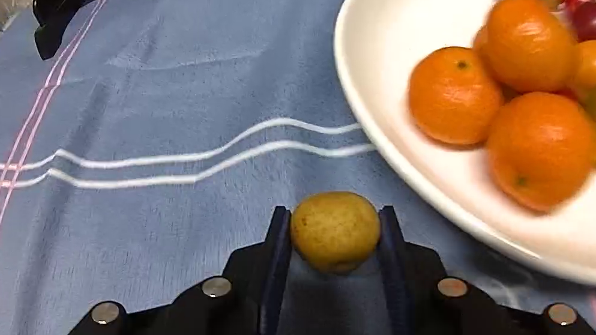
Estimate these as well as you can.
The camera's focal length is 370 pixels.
Is the white plate at pixel (386, 20) supposed to come closer to the camera or go farther from the camera to get to the small yellow fruit at pixel (334, 232)?
(1) farther
(2) closer
2
Estimate the width of the small yellow fruit at pixel (334, 232): is it below 14 millimetres?
(1) No
(2) Yes
1
The white plate at pixel (386, 20) remains still. In the picture, must the small yellow fruit at pixel (334, 232) travel down or up to get to it?
(1) up
(2) down
1
